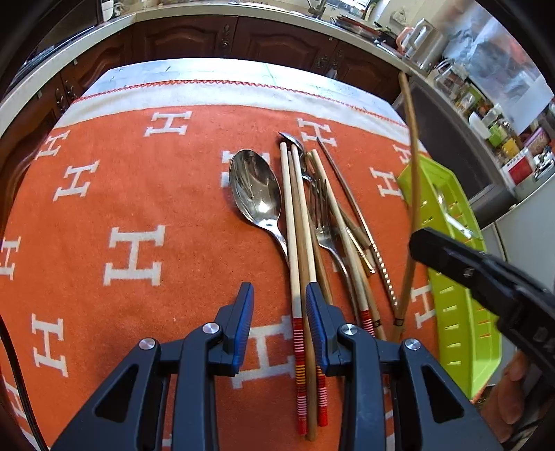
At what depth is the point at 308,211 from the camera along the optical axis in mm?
180

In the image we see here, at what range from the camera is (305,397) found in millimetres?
113

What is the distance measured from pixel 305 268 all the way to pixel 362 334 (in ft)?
0.25

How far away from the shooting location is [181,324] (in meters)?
0.12

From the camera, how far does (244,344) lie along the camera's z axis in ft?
0.27

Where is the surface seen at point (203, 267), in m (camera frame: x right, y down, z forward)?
(-0.049, 0.022, 0.137)

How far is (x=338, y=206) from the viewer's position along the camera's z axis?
7.30 inches

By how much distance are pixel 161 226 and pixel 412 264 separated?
0.17 m

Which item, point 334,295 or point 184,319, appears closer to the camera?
point 184,319

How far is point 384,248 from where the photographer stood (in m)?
0.19

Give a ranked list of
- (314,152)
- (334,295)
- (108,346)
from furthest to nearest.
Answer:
(314,152) → (334,295) → (108,346)

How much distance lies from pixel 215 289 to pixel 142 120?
203 millimetres

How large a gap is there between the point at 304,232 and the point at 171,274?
0.10 m

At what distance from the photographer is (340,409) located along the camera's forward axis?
115mm

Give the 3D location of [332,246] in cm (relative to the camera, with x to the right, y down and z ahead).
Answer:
(4.6, 0.9, 17.0)

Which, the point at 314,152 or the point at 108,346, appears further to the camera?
the point at 314,152

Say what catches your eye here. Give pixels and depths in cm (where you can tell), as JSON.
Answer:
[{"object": "large metal spoon", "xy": [258, 194], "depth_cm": 15.7}, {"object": "green tray", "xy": [461, 312]}, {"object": "fork", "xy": [324, 222], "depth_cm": 17.6}, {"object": "orange cloth", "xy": [139, 208], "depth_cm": 14.0}]

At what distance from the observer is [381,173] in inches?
9.47
